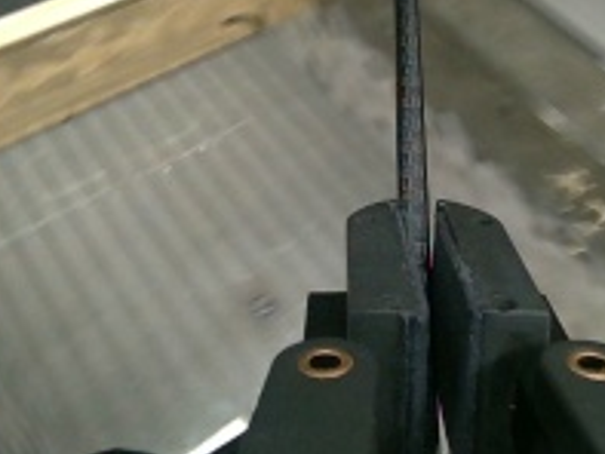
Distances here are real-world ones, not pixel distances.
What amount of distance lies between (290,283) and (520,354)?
159 mm

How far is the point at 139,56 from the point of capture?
0.274 m

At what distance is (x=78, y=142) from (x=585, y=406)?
0.781 ft

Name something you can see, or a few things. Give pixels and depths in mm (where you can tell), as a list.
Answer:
- chopstick (409, 62)
- ribbed bin floor (170, 246): 240 mm

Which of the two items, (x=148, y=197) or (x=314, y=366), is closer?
(x=314, y=366)

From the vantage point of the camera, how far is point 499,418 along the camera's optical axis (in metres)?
0.077

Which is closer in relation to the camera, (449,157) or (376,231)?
(376,231)

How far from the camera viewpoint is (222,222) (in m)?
0.245

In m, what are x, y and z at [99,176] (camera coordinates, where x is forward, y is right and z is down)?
(0.257, -0.075, -0.019)

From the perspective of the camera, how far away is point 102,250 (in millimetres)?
241

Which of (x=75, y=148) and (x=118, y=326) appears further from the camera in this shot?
(x=75, y=148)

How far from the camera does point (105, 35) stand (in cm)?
26.4

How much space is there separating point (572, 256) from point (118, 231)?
15.5cm

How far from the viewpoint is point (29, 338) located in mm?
225

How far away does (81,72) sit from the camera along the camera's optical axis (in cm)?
26.7

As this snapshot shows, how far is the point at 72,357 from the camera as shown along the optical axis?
222 mm

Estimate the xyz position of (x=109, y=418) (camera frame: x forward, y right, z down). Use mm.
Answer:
(211, -59, 59)
